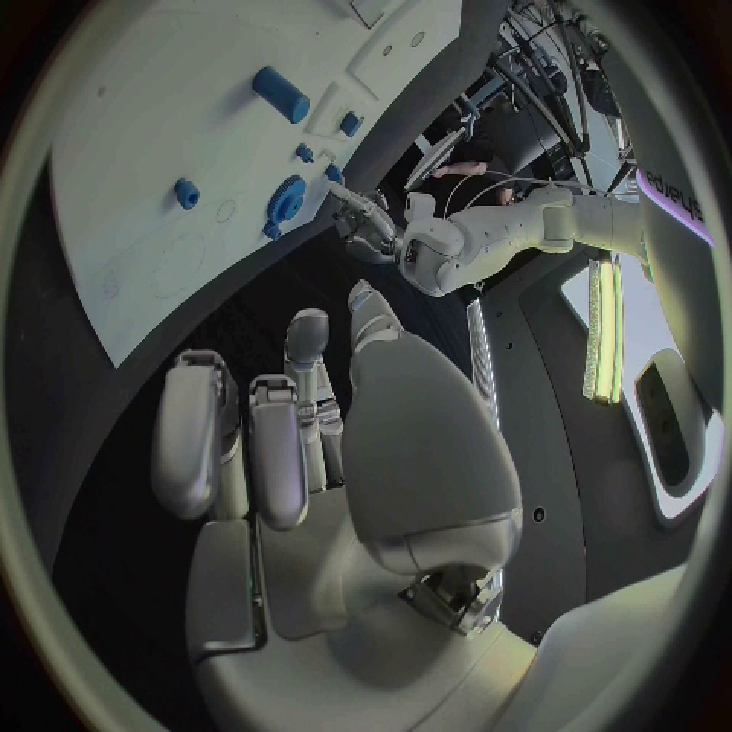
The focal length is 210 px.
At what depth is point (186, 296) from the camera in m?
0.182

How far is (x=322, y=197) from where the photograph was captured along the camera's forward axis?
0.346m

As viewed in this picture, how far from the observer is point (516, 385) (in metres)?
1.464

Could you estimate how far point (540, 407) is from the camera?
3.904 ft

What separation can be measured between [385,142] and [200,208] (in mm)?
426

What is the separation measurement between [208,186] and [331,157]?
0.588ft

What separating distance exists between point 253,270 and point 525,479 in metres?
1.661

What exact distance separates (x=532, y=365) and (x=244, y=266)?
2.018 meters

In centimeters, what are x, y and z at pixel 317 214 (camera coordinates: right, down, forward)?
(-9.6, -27.4, 41.1)

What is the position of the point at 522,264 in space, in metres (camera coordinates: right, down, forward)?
(2.145, -1.079, 2.105)

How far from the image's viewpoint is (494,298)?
2246mm

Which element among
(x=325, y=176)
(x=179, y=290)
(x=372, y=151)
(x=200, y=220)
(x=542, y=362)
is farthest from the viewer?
(x=542, y=362)

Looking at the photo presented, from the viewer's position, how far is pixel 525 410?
128.3 centimetres

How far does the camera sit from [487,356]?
6.237ft

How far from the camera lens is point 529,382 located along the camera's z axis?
1364 mm

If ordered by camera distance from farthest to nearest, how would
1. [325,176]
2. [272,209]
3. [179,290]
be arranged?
[325,176], [272,209], [179,290]

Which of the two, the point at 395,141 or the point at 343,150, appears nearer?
the point at 343,150

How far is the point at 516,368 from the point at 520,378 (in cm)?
11.7

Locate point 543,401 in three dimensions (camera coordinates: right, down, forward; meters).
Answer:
(1.394, 0.218, 1.191)

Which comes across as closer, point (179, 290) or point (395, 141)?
point (179, 290)

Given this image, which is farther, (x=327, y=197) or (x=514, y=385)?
(x=514, y=385)

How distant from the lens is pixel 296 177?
213 mm

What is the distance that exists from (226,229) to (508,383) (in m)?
1.997
